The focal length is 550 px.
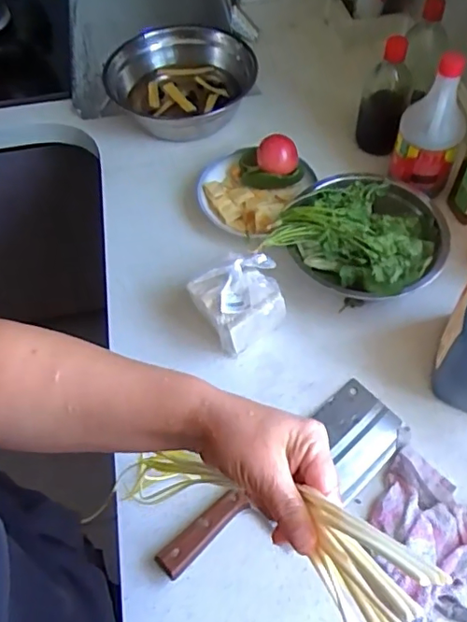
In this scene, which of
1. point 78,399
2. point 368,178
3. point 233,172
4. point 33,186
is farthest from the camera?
point 33,186

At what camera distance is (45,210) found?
117.9 cm

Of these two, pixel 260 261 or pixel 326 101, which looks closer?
pixel 260 261

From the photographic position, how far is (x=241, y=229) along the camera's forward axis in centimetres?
79.0

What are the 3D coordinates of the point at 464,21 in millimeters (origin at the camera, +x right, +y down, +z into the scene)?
(363, -455, 850)

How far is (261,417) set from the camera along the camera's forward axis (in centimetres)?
36.9

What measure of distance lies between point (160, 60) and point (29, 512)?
0.878m

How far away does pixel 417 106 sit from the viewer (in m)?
0.732

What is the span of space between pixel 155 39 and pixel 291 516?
0.946 metres

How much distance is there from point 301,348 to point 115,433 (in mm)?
352

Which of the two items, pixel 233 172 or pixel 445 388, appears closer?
pixel 445 388

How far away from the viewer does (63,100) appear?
1.027 meters

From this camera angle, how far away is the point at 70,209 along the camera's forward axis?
3.828ft

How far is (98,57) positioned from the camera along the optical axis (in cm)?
116.6

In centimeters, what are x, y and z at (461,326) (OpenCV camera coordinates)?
(24.6, 1.6, 58.8)

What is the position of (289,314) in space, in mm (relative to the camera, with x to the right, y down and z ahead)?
(74, 4, 727)

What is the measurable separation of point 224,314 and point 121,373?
256 mm

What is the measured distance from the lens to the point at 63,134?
39.99 inches

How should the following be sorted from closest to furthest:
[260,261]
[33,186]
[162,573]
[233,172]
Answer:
[162,573]
[260,261]
[233,172]
[33,186]

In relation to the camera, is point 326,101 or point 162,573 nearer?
point 162,573

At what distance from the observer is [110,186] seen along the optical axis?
859 millimetres

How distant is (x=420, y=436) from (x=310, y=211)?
30.6cm

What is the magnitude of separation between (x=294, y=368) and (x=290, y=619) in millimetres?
274
